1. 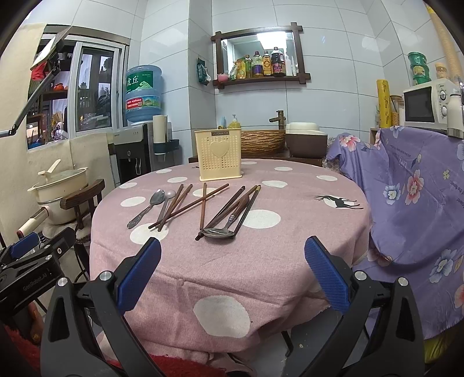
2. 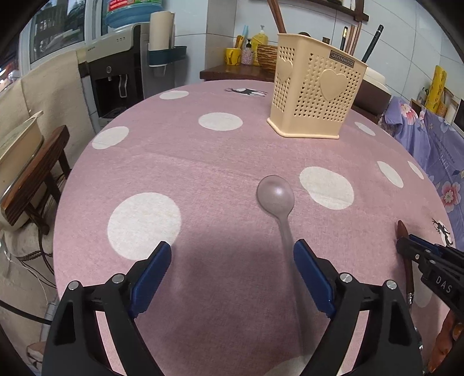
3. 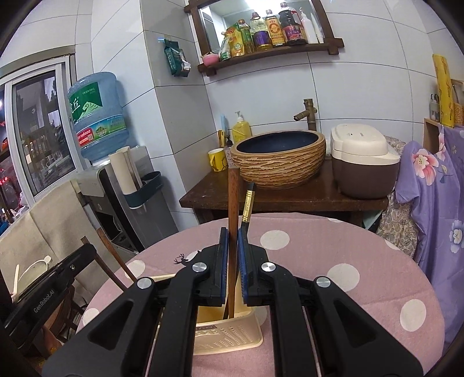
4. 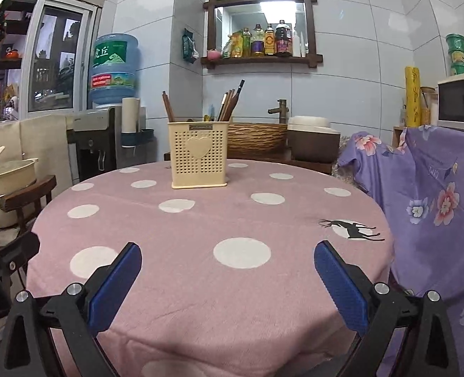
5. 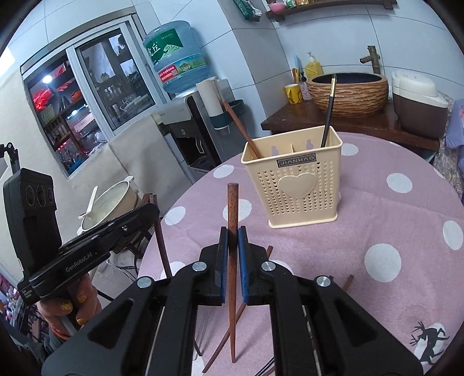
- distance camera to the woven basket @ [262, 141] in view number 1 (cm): 96
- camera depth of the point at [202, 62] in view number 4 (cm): 124
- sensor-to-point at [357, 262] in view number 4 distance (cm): 22
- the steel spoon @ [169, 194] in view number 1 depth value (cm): 41
